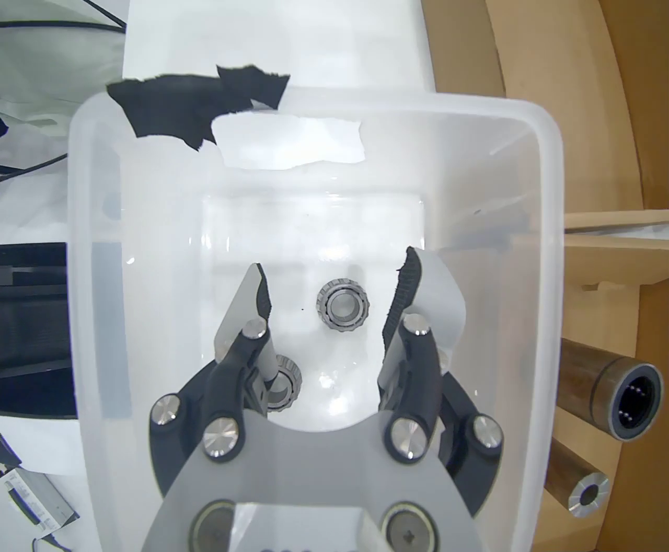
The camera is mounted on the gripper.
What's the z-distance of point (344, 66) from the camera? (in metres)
Roughly 0.189 m.
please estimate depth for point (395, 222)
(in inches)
The depth is 7.5 in.
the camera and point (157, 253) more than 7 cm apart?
yes
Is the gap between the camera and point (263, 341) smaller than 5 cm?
no
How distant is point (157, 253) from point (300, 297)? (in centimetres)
Roughly 11.1 cm.
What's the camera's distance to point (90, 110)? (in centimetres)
Approximately 8.7 cm.
